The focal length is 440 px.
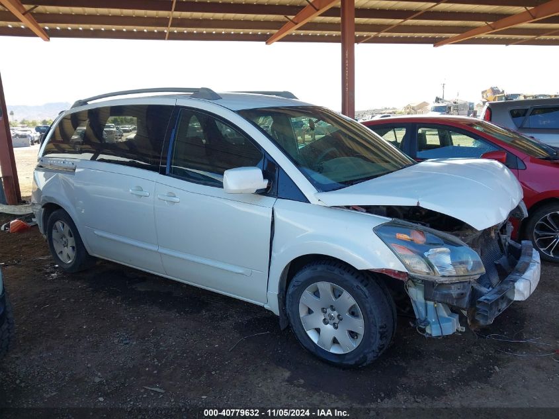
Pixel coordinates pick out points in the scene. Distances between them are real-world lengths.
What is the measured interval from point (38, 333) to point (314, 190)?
255cm

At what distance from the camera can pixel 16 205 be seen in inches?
338

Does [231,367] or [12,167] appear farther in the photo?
[12,167]

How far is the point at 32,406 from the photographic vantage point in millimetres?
2701

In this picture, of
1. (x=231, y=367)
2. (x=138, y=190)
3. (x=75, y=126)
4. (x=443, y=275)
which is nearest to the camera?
(x=443, y=275)

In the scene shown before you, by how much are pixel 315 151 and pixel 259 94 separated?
1217 mm

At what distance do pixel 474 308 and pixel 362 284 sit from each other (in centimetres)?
68

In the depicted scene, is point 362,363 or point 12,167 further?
point 12,167

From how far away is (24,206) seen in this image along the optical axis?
27.3 feet

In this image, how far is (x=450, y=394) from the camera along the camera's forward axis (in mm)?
2684

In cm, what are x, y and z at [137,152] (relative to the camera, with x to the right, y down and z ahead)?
(-125, -50, 388)

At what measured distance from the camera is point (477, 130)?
523 cm

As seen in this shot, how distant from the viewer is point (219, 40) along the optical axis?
38.0 ft

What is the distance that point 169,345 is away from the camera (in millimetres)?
3359

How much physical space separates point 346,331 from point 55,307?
9.10 ft

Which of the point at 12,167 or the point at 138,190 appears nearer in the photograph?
the point at 138,190

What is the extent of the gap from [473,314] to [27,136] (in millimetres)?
41329

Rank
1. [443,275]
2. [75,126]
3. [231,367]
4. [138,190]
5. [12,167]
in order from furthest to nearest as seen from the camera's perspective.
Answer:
[12,167] > [75,126] > [138,190] > [231,367] > [443,275]

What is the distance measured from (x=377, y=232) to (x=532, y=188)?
294 cm

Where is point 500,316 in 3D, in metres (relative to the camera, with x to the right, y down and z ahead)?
(1.82, 0.88, 3.64)

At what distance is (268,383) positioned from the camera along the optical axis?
2854 millimetres

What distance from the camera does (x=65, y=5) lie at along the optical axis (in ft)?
27.0

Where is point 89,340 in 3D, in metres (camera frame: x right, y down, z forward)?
(-1.48, 1.02, 3.46)
